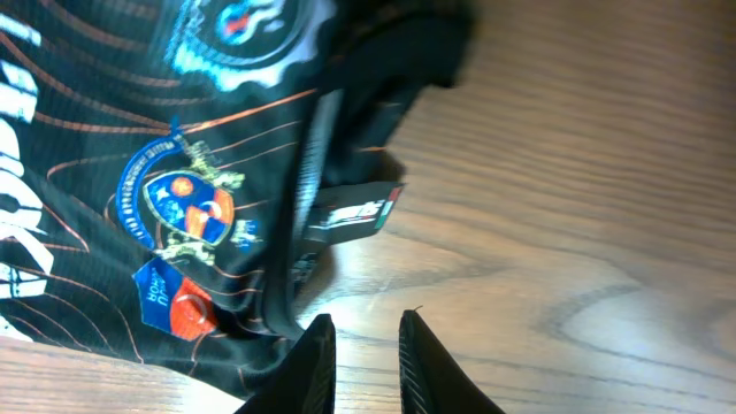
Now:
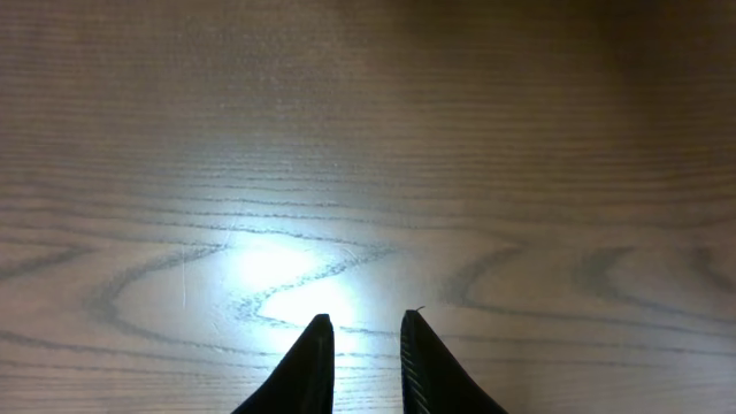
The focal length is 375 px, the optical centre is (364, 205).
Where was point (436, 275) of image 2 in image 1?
[539, 301]
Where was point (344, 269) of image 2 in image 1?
[438, 281]
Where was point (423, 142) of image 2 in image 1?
[591, 142]
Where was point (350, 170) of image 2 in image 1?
[489, 161]
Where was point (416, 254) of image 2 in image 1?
[528, 276]
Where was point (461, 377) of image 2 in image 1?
on the gripper
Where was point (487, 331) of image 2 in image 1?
[565, 365]
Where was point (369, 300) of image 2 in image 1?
[454, 319]
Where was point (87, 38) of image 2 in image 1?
out of view
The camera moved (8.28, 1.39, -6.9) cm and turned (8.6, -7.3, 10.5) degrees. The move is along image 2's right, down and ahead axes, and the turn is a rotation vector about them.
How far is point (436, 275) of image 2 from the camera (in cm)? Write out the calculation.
In image 1: (539, 301)
Lens distortion: small
Corrected for the turn = (539, 301) rotated by (-8.6, 7.3, -10.5) degrees = (634, 330)
Shift in x = 634 - 436 = 198 px
Pixels from centre = 634 - 364 = 270 px
Depth = (focal length * move right - pixels from centre * move ahead) / shift = (375 * 8.28 - 270 * (-6.9)) / 198 = (3105 - (-1863)) / 198 = 4968 / 198 = 25.1 cm
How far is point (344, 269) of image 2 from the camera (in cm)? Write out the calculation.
In image 1: (438, 281)
Lens distortion: small
Corrected for the turn = (438, 281) rotated by (-8.6, 7.3, -10.5) degrees = (512, 325)
Shift in x = 512 - 344 = 168 px
Pixels from centre = 512 - 364 = 148 px
Depth = (focal length * move right - pixels from centre * move ahead) / shift = (375 * 8.28 - 148 * (-6.9)) / 168 = (3105 - (-1021.2)) / 168 = 4126.2 / 168 = 24.6 cm
